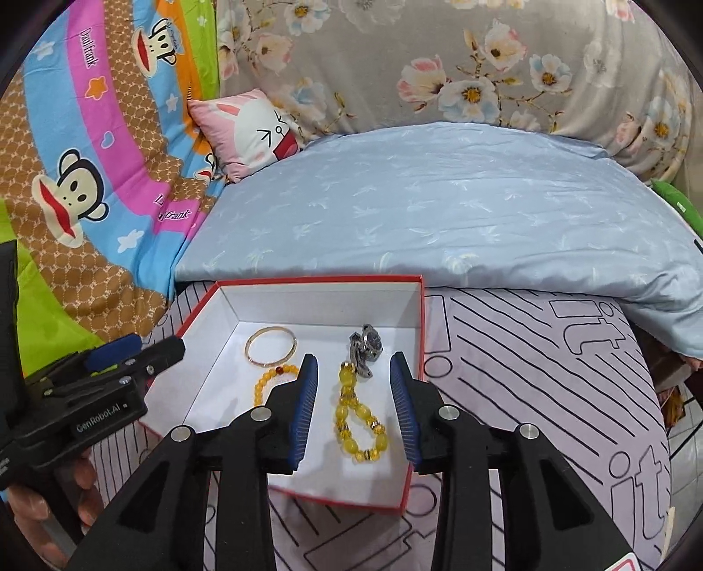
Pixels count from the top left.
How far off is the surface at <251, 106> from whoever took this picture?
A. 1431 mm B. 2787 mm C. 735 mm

C.

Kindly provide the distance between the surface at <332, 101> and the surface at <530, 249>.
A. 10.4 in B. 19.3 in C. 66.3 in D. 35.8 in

D.

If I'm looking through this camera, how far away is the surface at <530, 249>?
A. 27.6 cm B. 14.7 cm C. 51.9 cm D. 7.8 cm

A.

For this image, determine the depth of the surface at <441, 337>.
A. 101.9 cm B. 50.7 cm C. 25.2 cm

C.

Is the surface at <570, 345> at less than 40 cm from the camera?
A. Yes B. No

A.

